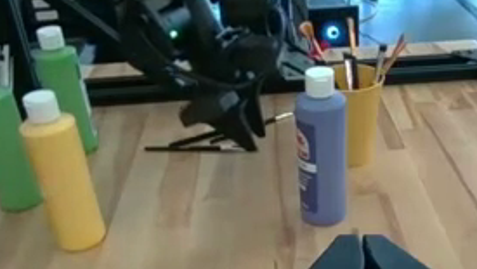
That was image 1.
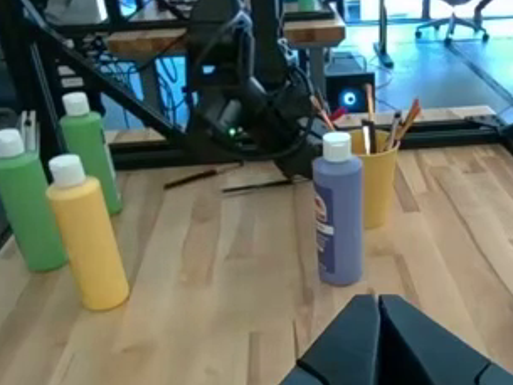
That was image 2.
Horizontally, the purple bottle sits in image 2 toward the right.
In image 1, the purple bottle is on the right.
